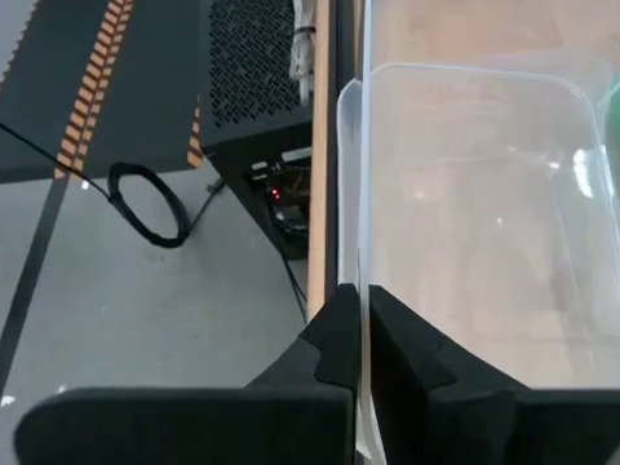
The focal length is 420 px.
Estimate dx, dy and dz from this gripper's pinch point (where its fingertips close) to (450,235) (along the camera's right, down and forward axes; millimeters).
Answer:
(74, -18, 151)

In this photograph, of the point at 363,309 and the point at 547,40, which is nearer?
the point at 363,309

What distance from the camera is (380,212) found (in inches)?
10.80

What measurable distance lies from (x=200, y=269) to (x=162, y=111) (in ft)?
2.156

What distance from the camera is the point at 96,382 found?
1.133 metres

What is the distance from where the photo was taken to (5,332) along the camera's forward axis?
126.9cm

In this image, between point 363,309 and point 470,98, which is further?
point 470,98

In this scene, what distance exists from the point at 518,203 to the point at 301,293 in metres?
0.874

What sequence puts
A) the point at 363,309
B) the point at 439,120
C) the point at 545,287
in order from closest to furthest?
the point at 363,309, the point at 545,287, the point at 439,120

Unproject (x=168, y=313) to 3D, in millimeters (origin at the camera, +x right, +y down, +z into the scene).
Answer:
(-392, 225, 1173)

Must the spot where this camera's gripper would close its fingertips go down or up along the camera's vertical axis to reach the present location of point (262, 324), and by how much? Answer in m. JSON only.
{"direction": "down", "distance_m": 0.221}

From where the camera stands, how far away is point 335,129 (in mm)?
312

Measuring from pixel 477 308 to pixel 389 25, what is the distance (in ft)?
0.800

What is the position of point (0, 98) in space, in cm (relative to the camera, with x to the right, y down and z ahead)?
(-127.3, -55.1, 175.9)

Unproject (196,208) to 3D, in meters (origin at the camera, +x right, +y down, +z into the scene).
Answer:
(-0.347, -0.073, 1.305)

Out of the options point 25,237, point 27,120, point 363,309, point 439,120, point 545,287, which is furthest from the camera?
point 27,120

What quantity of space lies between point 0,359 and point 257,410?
60.55 inches

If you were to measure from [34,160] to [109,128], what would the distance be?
30.6 cm

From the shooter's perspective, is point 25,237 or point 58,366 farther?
point 25,237

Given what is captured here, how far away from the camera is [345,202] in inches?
10.87

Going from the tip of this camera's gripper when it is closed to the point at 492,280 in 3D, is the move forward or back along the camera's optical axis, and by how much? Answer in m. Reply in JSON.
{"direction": "forward", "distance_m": 0.136}

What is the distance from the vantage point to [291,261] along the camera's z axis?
3.773 ft

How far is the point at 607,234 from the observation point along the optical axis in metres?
0.247

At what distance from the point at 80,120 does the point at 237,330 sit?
1.067 metres

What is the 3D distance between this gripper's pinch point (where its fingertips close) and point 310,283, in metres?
0.163

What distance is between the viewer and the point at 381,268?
0.258 metres

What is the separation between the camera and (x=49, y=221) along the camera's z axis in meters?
1.419
